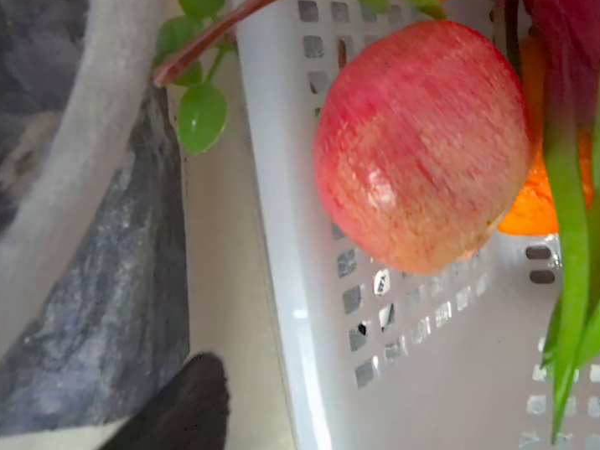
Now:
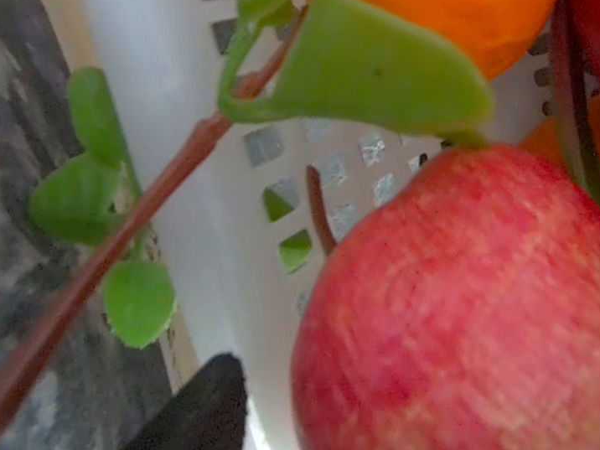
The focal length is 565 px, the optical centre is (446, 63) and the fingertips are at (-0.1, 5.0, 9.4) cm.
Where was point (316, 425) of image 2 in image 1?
[331, 131]
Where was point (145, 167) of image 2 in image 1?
out of view
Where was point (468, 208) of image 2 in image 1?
[422, 35]
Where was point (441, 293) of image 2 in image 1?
[399, 67]
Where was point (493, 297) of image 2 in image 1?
[427, 72]
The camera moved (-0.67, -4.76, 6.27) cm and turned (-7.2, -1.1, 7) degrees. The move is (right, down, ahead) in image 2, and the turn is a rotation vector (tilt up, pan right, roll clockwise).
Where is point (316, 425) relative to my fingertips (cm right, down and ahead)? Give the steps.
Match in image 1: (331, 131)
Lens distortion: small
Without the rotation = (331, 131) rotated by (7.2, 1.1, -7) degrees = (348, 72)
Shift in y = 72 - 425 = -353 px
Pixels from centre = 72 - 63 = 9 px
Depth = (focal length * move down - pixels from centre * move ahead) / shift = (565 * (-4.76) - 9 * 6.27) / (-353) = (-2689.4 - 56.43) / (-353) = -2745.83 / (-353) = 7.8 cm
Right of the camera: about -1.8 cm
Down from the camera: about 4.7 cm
Offset = (right, down, depth) - fingertips = (-1.8, 4.7, 7.8) - (-0.1, 5.0, 9.4) = (-1.7, -0.3, -1.6) cm
Between the fingers? maybe
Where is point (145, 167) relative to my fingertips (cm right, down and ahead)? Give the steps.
Match in image 1: out of view, so can't triangulate
Depth by eye: about 10.0 cm
Right of the camera: about -5.4 cm
Down from the camera: about 1.7 cm
Offset = (right, down, depth) - fingertips = (-5.4, 1.7, 10.0) - (-0.1, 5.0, 9.4) = (-5.3, -3.3, 0.6) cm
Between the fingers? no
